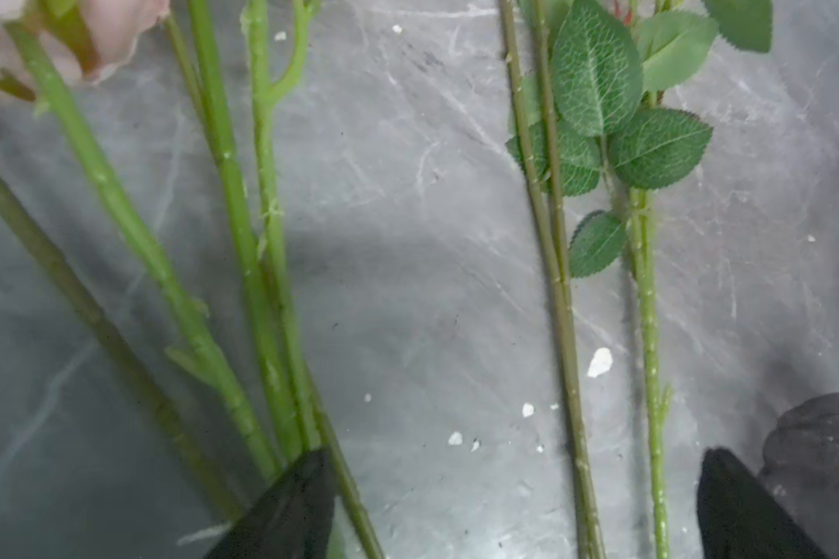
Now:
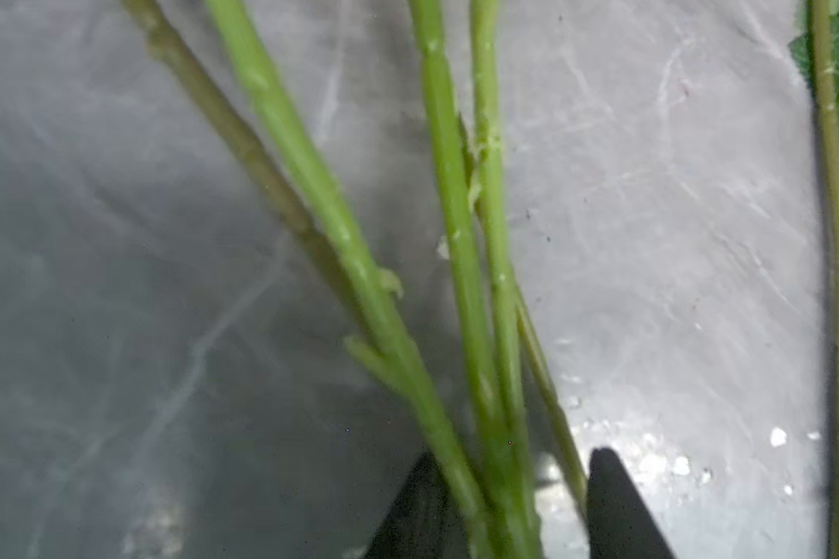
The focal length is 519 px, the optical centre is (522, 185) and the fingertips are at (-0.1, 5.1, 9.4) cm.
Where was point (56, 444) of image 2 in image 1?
out of view
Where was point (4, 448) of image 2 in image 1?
out of view
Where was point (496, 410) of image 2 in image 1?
[281, 388]
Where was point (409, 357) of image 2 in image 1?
[216, 358]
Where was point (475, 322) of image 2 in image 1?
[265, 331]
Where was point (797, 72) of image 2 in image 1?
[513, 160]
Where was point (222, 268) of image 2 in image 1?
[76, 320]
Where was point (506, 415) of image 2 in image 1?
[292, 392]
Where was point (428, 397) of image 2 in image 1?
[232, 387]
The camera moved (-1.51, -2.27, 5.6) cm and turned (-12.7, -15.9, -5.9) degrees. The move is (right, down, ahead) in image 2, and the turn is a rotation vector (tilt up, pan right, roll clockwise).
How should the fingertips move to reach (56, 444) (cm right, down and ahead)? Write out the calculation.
Match in image 1: out of view, so can't triangulate
Depth ≈ 8.1 cm
Right of the camera ≈ -7.3 cm
Down from the camera ≈ 3.8 cm
Offset = (right, down, depth) − fingertips = (-7.3, 3.8, 8.1) − (-0.1, 5.1, 9.4) = (-7.2, -1.3, -1.3) cm
Between the fingers? no
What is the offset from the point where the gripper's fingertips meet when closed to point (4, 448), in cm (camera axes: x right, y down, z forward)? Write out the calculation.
Match in image 1: out of view, so can't triangulate
Depth ≈ 7.9 cm
Right of the camera ≈ -7.9 cm
Down from the camera ≈ 3.8 cm
Offset = (right, down, depth) − fingertips = (-7.9, 3.8, 7.9) − (-0.1, 5.1, 9.4) = (-7.8, -1.3, -1.5) cm
Between the fingers? no
